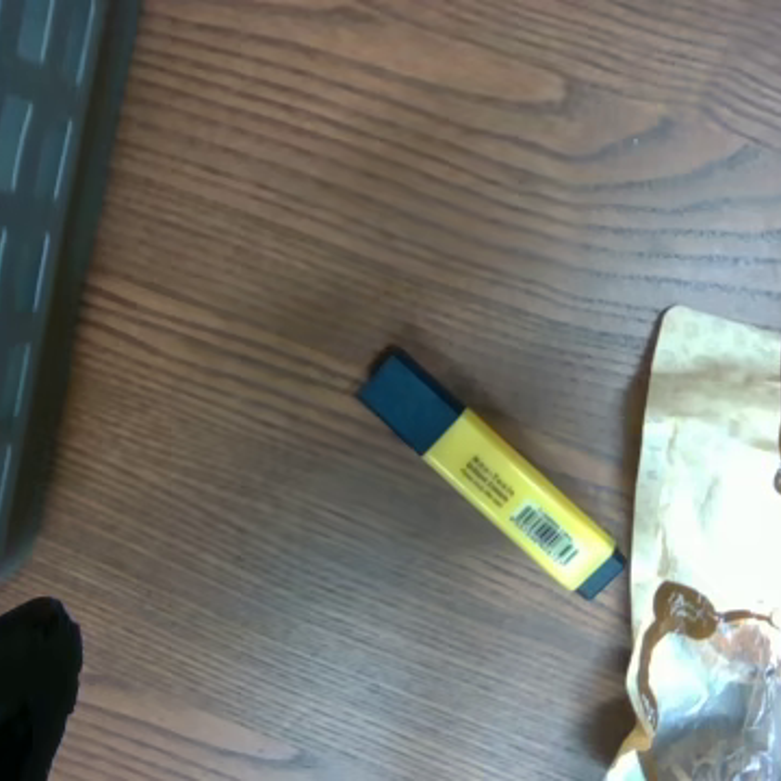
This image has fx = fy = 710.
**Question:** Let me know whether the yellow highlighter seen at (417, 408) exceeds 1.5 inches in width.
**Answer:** no

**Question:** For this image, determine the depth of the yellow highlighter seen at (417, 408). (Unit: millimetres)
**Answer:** Seen from the camera, the yellow highlighter seen at (417, 408) lies at a depth of 250 millimetres.

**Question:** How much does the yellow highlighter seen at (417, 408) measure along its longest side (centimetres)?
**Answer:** End to end, the yellow highlighter seen at (417, 408) spans about 11.5 centimetres.

